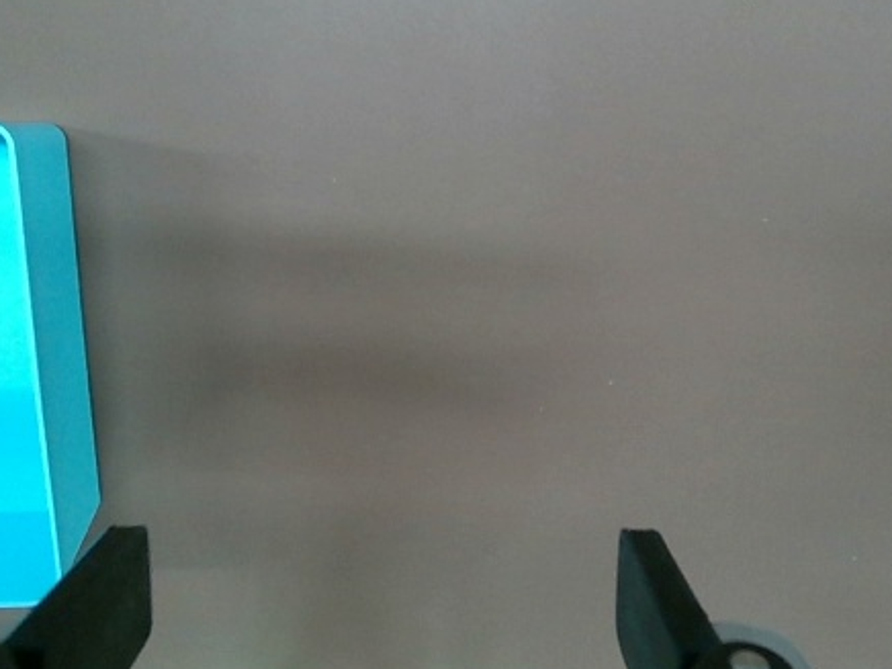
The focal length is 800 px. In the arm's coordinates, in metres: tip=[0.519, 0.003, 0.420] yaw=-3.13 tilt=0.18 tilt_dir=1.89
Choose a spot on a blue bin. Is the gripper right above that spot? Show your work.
Blue bin: at (54, 340)
Spot straight below the gripper: (391, 183)
Gap right in the image: about -0.225 m
Gap up in the image: about -0.083 m
Image right, in the arm's axes = (cos(yaw), sin(yaw)) = (cos(-3.13), sin(-3.13)) = (-1.000, -0.012)
Image up, in the arm's axes = (-sin(yaw), cos(yaw)) = (0.012, -1.000)
Move = gap right * image right + gap up * image up = -0.225 * (-1.000, -0.012) + (-0.083) * (0.012, -1.000) = (0.224, 0.086) m
New position = tip + move = (0.519, 0.003) + (0.224, 0.086) = (0.743, 0.089) m
Length of the move = sqrt(0.224^2 + 0.086^2) = 0.240 m
Lined up (within 0.02 m)? 0.240 >= 0.02, so no
